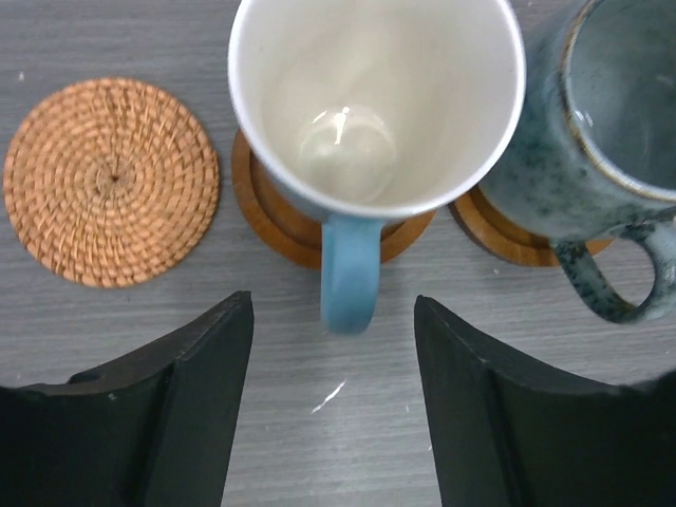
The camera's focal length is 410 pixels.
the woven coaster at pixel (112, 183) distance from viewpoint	20.8 cm
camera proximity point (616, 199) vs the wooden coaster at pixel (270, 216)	point (616, 199)
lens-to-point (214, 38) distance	22.0 cm
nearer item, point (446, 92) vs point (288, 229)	point (446, 92)
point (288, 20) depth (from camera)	12.3 cm
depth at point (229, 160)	21.8 cm
